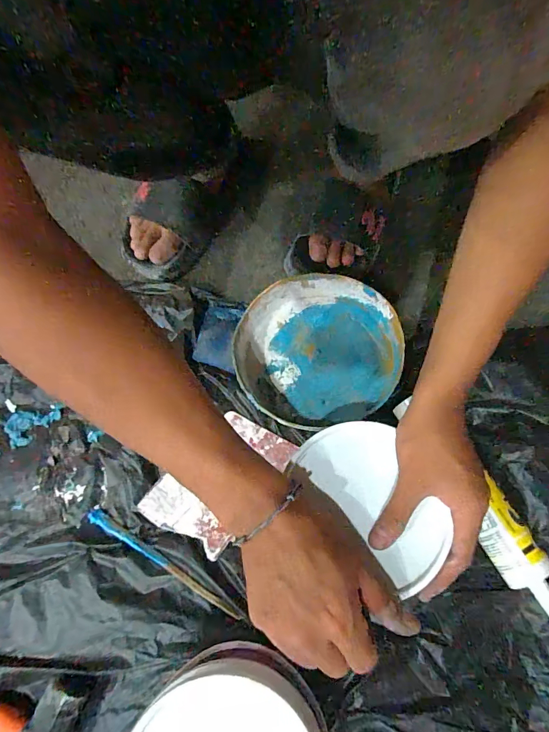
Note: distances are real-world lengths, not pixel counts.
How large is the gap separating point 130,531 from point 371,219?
49.2 cm

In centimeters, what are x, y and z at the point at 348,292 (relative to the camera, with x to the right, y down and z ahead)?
(10.0, -9.6, 52.6)

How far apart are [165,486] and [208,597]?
0.130m

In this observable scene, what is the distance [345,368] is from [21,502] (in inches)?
16.62

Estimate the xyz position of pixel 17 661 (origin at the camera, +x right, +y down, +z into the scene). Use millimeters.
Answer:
(-258, 300, 391)

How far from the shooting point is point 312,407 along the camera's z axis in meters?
0.485

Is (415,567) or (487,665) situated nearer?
(415,567)

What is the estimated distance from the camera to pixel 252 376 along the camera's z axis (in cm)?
50.4

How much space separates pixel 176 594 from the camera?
1.336ft

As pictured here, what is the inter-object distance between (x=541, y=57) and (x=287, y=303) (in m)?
0.346

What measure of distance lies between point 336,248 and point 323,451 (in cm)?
32.0

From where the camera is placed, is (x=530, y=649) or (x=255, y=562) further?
(x=530, y=649)

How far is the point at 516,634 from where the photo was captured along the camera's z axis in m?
0.362

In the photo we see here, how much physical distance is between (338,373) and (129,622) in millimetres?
363

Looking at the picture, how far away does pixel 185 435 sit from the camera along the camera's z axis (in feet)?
0.867

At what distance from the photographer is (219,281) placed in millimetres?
588

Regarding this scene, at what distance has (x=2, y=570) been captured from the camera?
43.9 cm

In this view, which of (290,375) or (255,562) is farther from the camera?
(290,375)

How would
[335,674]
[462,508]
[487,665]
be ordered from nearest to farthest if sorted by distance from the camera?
[335,674]
[462,508]
[487,665]

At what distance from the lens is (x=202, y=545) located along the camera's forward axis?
0.422 metres

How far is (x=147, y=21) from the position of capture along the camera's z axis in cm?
47.9

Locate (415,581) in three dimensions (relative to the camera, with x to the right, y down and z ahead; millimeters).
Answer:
(110, 168, 285)

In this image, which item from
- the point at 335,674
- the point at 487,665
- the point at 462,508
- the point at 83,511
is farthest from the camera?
the point at 83,511
